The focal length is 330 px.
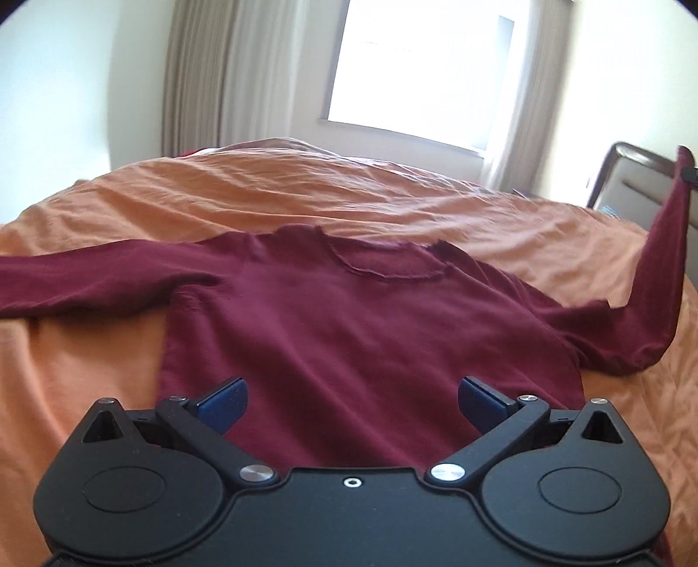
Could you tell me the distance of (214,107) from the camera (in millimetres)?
2074

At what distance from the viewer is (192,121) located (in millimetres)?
2104

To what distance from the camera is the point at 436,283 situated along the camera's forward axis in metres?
0.36

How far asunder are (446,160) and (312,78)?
1.29 metres

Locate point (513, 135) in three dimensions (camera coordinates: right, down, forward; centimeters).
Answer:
(129.6, -134.9, 217.5)

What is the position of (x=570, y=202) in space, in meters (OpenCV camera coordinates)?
(1.569, -0.721, 1.907)

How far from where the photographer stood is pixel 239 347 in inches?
8.96

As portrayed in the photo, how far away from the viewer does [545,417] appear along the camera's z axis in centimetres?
8.3

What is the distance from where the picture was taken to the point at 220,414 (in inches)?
4.35

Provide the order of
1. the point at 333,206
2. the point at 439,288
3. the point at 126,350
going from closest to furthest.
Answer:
the point at 126,350, the point at 439,288, the point at 333,206

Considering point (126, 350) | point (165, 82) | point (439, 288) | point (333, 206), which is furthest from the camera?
point (165, 82)

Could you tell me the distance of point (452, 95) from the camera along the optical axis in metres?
2.42

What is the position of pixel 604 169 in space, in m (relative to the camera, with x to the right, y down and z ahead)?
(1.445, -0.760, 1.353)

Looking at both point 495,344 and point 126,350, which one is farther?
point 495,344

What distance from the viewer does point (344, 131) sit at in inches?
93.06

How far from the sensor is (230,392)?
11.8 cm

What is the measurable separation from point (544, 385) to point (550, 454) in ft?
0.83

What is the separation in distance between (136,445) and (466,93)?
10.514 feet

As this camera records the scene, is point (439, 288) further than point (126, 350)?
Yes

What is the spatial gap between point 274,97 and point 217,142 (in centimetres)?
59.7

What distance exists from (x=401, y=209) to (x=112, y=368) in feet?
1.64

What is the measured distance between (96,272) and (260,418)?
0.23m
